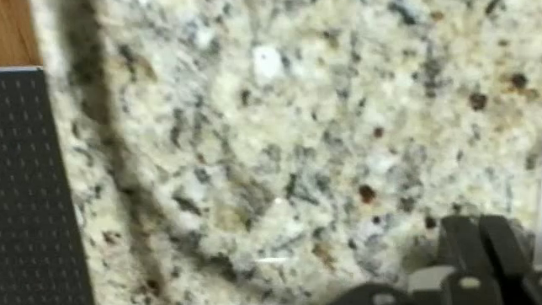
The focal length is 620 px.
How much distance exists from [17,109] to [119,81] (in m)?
0.88

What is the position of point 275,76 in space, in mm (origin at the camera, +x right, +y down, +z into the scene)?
(2, -21, 176)

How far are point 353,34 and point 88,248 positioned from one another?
0.351ft

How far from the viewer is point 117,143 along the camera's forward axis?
0.19m

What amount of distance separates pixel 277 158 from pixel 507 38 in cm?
7.3

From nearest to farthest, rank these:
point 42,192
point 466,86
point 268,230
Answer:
point 466,86, point 268,230, point 42,192

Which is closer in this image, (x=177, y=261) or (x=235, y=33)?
(x=235, y=33)

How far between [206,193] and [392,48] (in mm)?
70

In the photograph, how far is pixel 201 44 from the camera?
6.98 inches

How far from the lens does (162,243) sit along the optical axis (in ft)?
0.65

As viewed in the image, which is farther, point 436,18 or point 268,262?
point 268,262

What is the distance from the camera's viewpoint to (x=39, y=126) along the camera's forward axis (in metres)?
1.00

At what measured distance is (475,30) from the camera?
0.16 m

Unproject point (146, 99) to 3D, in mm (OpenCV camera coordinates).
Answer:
(-34, -15, 185)

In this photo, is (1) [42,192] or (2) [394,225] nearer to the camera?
(2) [394,225]

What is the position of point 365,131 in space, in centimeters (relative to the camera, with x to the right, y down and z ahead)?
(2.7, -0.6, 17.7)

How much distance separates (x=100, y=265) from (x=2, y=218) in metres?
0.93

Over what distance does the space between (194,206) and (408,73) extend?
7.6cm

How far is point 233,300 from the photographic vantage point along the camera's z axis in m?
0.20

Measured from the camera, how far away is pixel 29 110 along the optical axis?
99.8 centimetres

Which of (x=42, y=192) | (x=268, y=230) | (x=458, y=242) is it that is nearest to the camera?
(x=458, y=242)

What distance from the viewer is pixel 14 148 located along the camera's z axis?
3.343 feet

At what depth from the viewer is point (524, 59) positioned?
163 mm
